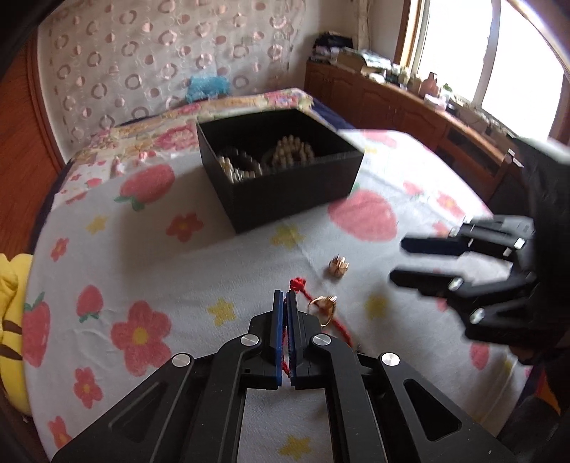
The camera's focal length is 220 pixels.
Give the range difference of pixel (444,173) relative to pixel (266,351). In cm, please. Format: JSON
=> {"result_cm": 22.3}
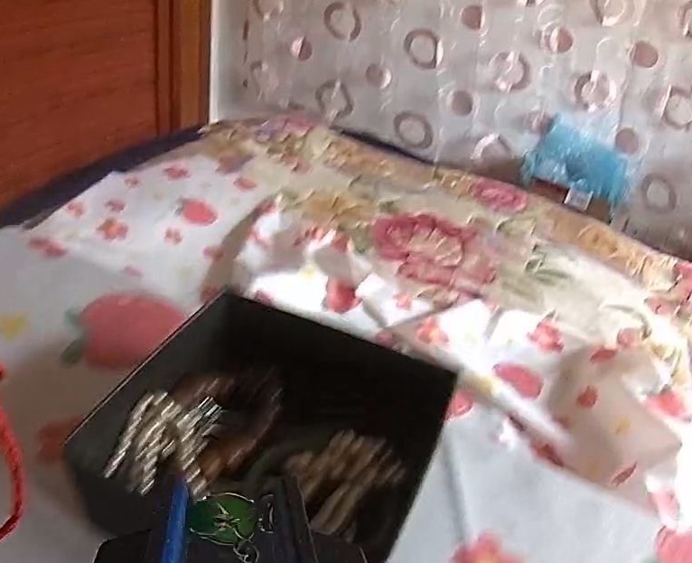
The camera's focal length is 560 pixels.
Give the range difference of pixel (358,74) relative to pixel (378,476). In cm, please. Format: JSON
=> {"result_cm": 178.6}
